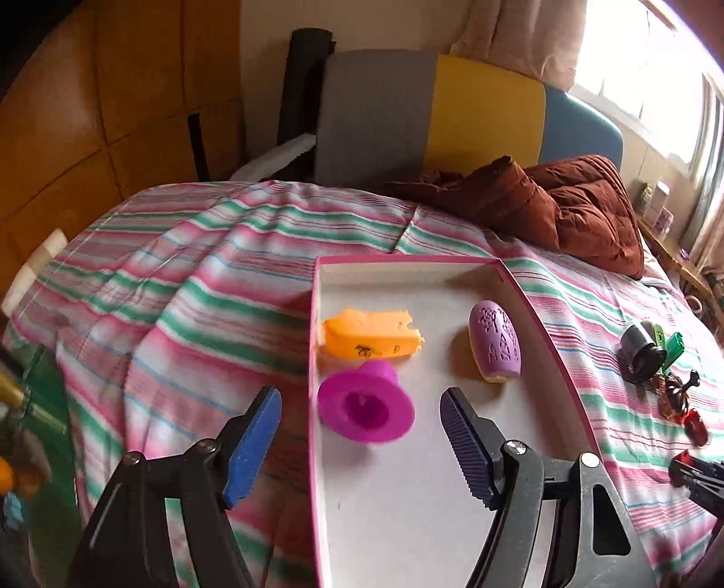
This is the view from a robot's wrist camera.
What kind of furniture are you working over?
You are working over a bed covered with a striped sheet.

The spot at (271,525) and the spot at (426,301): which one is nearer to the camera?
The spot at (271,525).

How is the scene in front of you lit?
Daylight from a window

How far away does the spot at (498,249) sit from the point where this was shot? In millimetres, please.
337 mm.

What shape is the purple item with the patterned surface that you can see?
It is an elongated oval with a flattened end.

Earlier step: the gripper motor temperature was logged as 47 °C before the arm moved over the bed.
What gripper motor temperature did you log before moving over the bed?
The logged gripper motor temperature was 47 °C.

Work out how far the spot at pixel (556,363) is from the spot at (517,303). In millimetres, please.
72 mm.

depth of the spot at pixel (556,363)
In millimetres, please.
180 mm.

